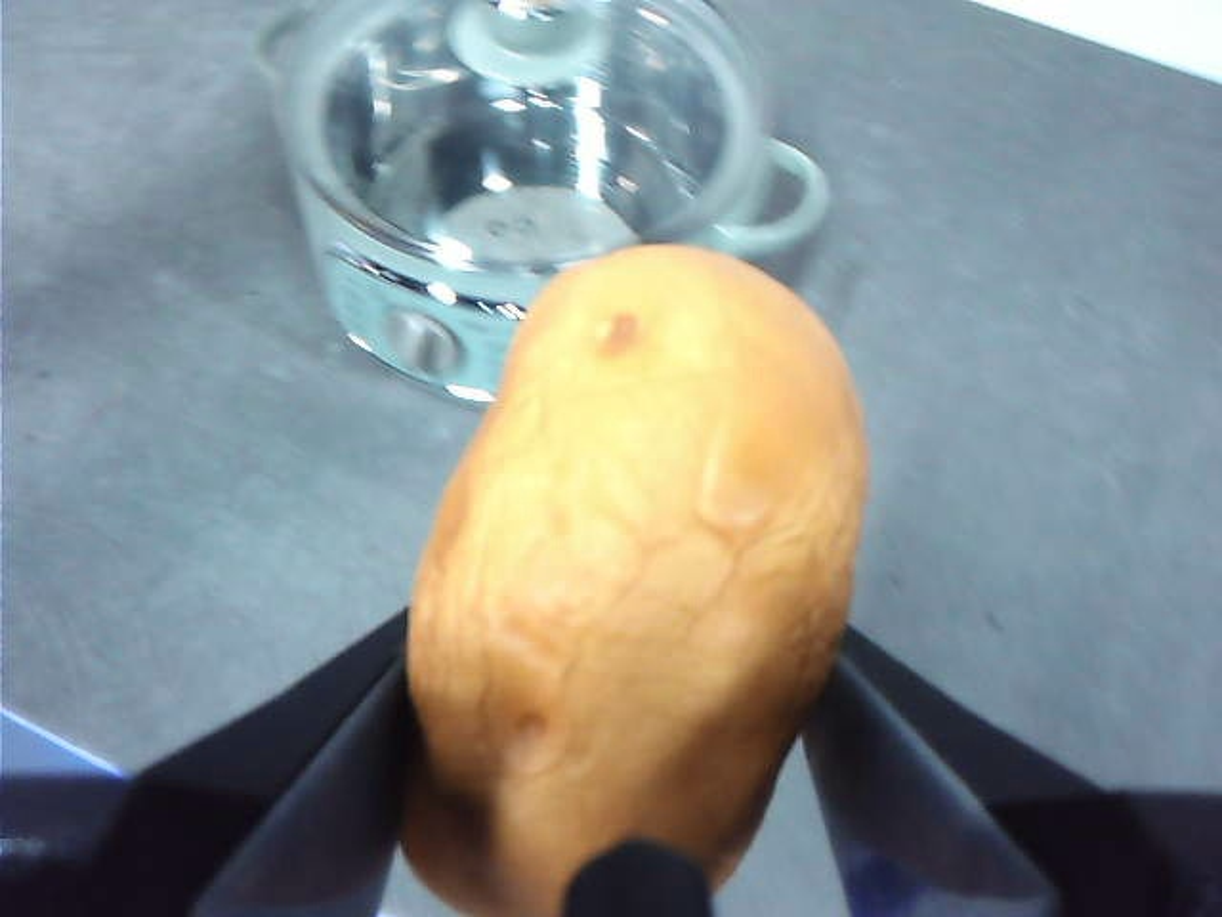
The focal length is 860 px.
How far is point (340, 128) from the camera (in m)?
0.452
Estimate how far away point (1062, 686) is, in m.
0.441
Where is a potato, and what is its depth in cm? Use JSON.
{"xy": [640, 575], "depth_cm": 8.3}
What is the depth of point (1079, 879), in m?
0.066
